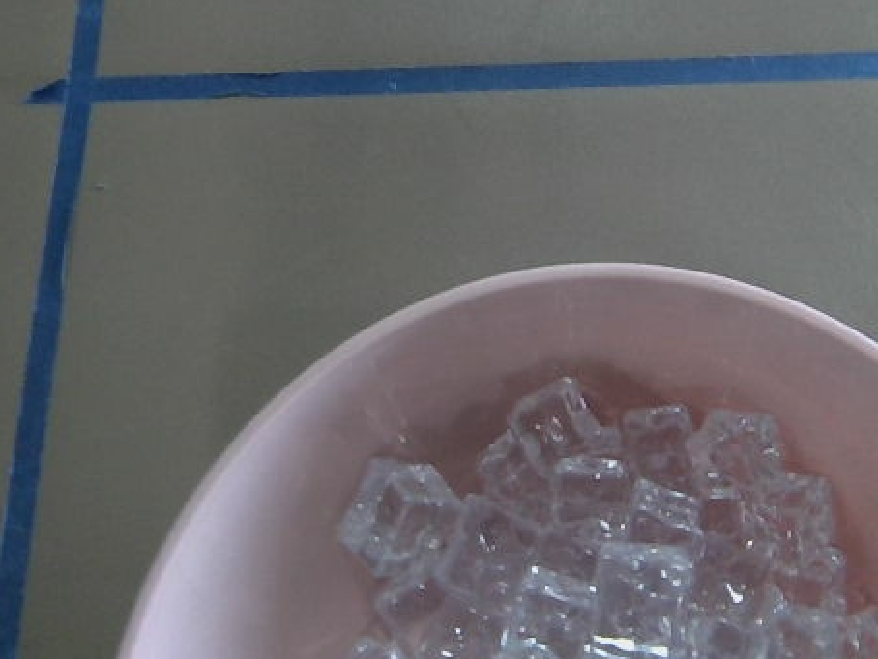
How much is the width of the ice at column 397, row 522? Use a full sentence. The width across the ice at column 397, row 522 works out to 2.7 cm.
